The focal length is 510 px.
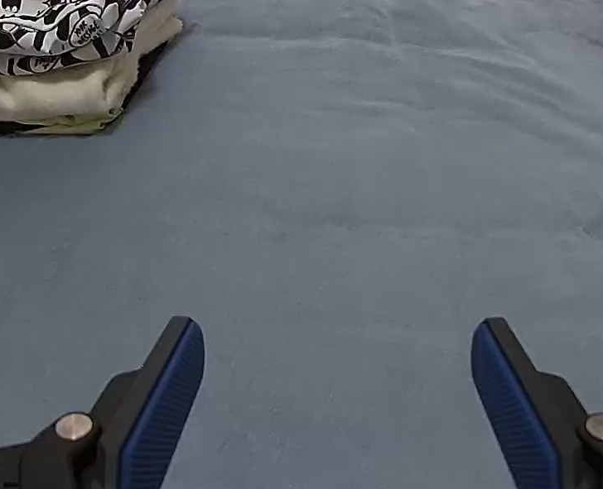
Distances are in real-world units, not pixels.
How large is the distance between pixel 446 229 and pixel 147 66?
0.45 metres

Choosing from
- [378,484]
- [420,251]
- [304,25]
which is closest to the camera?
[378,484]

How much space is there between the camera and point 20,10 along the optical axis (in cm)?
49.1

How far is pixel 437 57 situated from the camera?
24.16 inches

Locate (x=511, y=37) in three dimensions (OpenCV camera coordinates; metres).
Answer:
(0.306, -0.299, 0.651)

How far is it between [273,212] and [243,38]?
34.7 centimetres

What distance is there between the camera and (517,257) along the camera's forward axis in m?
0.40

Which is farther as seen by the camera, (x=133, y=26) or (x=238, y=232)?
(x=133, y=26)

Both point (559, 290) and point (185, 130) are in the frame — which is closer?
point (559, 290)

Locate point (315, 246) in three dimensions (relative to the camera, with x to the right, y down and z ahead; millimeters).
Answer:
(12, 2, 415)

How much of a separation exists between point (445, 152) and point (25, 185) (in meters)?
0.44

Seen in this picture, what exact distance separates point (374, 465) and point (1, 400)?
26.4 centimetres

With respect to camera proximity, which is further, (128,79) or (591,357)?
(128,79)

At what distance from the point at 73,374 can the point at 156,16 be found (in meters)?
0.47

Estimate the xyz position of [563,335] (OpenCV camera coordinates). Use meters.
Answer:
(0.193, 0.072, 0.338)

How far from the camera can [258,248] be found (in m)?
0.41

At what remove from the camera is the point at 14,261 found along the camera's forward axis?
41.2cm

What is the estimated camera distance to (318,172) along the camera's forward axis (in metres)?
0.48

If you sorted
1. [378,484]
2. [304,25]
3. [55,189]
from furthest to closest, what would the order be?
[304,25], [55,189], [378,484]

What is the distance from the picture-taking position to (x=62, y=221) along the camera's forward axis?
44.4cm

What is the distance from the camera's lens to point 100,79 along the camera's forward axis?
50.6 cm

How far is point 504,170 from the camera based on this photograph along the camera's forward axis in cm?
46.8

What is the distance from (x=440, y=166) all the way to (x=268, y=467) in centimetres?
32.3
